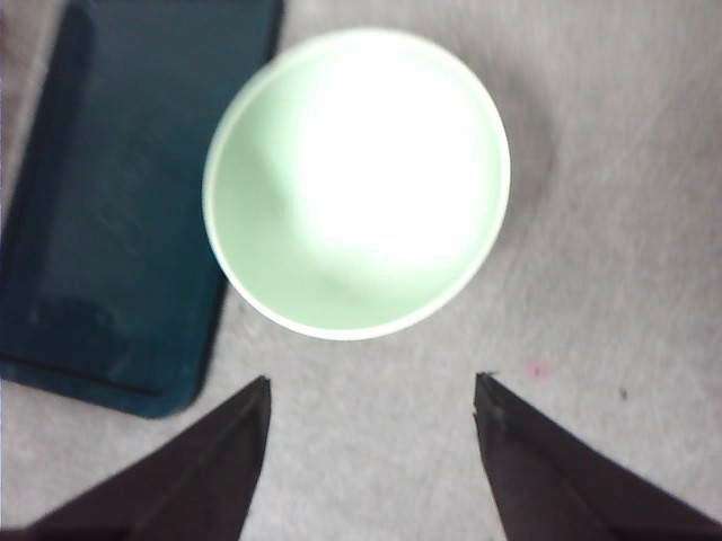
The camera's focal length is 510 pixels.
To pick up the bowl, how wide is it across?
1. 72 millimeters
2. 137 millimeters
3. 37 millimeters
4. 263 millimeters
2
I'd like to know the distance between the tray at (x=124, y=192) and the bowl at (x=354, y=179).
1. 35 millimeters
2. 141 millimeters
3. 70 millimeters
4. 286 millimeters
2
How far does the camera sit from the bowl?
1. 186 millimeters
2. 279 millimeters
3. 628 millimeters
4. 419 millimeters
2
